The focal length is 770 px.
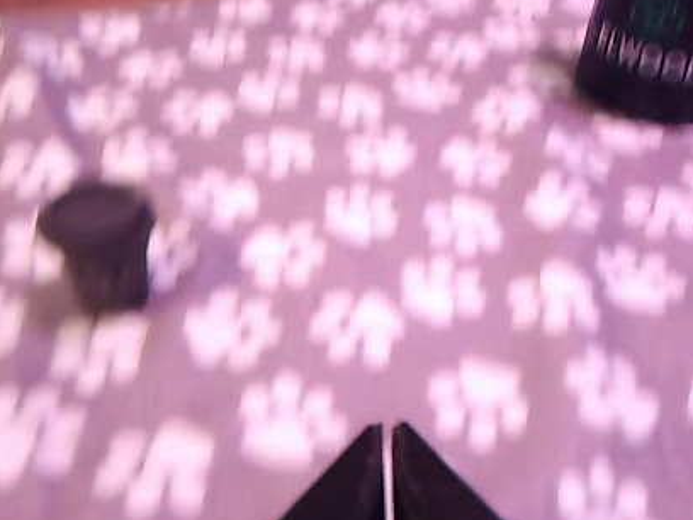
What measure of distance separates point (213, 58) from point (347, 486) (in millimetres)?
321

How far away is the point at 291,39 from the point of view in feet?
1.34

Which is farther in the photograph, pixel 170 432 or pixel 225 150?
pixel 225 150

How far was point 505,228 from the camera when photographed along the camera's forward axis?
0.31m

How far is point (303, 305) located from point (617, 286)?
4.58 inches

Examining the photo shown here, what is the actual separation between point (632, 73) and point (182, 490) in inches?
10.71

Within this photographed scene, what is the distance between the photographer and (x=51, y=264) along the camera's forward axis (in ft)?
0.91

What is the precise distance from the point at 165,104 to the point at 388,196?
11.8 cm

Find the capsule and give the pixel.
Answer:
[102,243]

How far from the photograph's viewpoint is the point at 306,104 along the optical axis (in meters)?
0.36

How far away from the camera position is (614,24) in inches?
13.99

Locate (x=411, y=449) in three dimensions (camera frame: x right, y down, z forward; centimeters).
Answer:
(1.0, 2.9, 11.8)

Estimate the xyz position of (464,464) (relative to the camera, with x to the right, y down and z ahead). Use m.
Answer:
(0.035, 0.061, 0.227)

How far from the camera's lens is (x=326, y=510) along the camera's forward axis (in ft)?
0.32

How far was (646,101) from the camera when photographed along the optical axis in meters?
0.36

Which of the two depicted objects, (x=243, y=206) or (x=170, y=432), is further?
(x=243, y=206)

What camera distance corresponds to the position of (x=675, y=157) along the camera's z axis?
13.69 inches

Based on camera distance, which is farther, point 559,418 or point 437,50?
point 437,50
